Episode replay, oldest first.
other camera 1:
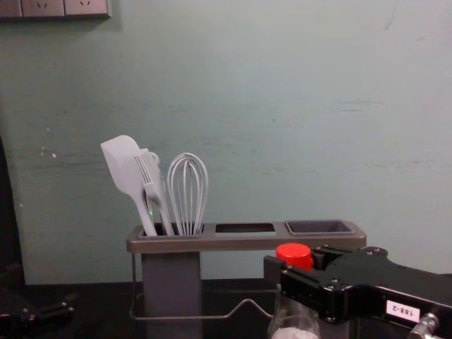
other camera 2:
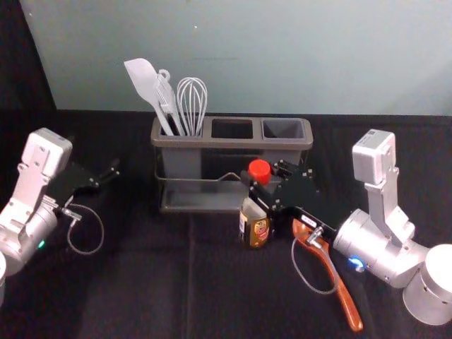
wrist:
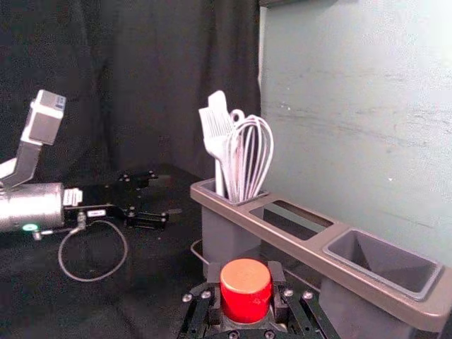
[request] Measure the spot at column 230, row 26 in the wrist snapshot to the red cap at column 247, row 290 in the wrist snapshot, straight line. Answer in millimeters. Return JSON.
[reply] {"answer_mm": 868}
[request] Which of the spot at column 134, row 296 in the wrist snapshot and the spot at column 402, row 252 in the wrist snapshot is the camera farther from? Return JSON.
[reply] {"answer": "spot at column 134, row 296 in the wrist snapshot"}
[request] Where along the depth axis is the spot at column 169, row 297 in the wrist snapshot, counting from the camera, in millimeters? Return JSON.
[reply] {"answer_mm": 366}
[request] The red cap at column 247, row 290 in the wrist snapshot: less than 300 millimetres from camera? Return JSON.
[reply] {"answer": true}
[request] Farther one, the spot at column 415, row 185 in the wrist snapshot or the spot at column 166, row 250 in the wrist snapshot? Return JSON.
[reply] {"answer": "spot at column 415, row 185 in the wrist snapshot"}
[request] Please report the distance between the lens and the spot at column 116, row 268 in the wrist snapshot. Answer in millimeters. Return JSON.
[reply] {"answer_mm": 410}
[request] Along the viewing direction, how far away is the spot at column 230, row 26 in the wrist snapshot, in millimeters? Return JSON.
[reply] {"answer_mm": 844}
